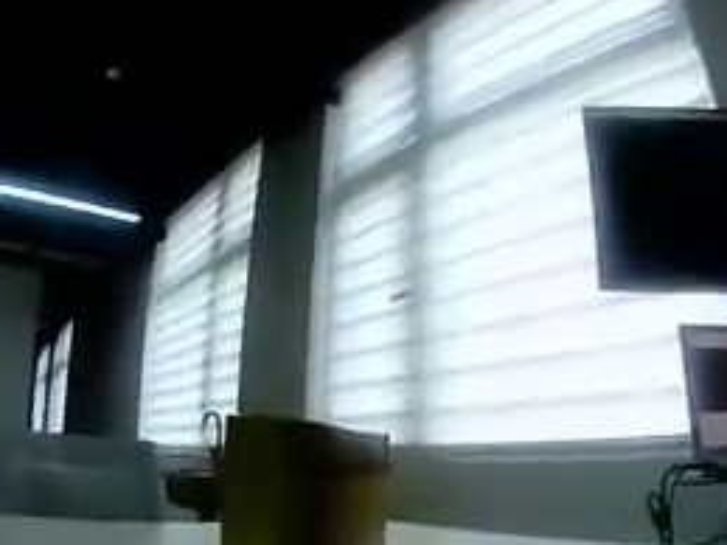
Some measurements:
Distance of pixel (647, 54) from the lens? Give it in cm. 155.8 centimeters
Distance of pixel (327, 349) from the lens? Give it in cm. 250.5 centimeters
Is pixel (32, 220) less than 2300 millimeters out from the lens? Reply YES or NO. NO
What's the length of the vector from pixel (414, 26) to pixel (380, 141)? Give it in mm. 577 millimeters
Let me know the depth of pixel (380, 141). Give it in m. 2.565 meters
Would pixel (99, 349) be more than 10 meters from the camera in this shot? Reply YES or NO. NO
